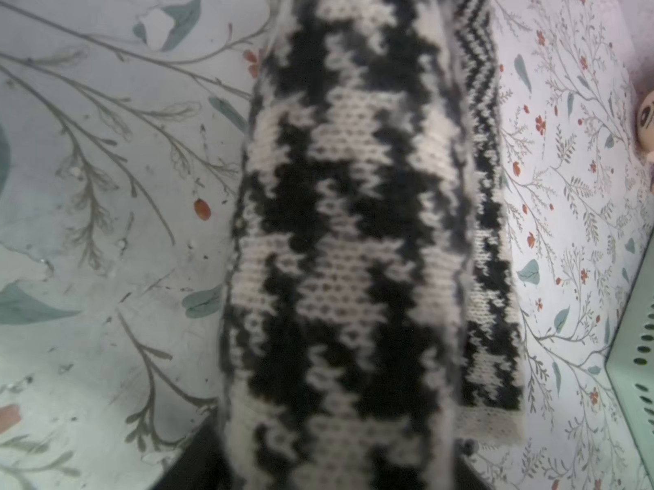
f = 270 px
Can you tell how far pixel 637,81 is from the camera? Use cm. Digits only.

38.3

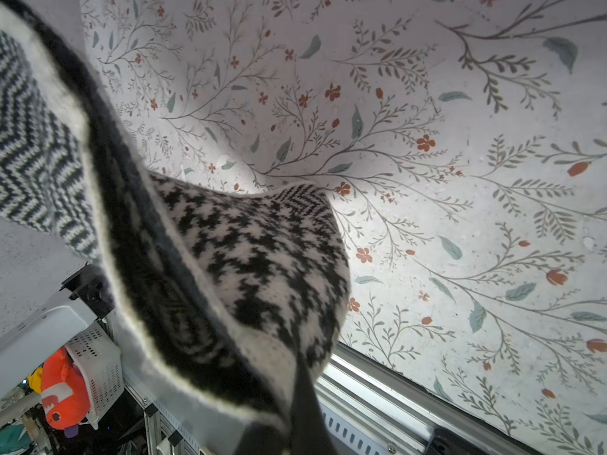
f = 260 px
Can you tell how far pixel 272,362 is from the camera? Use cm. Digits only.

7.8

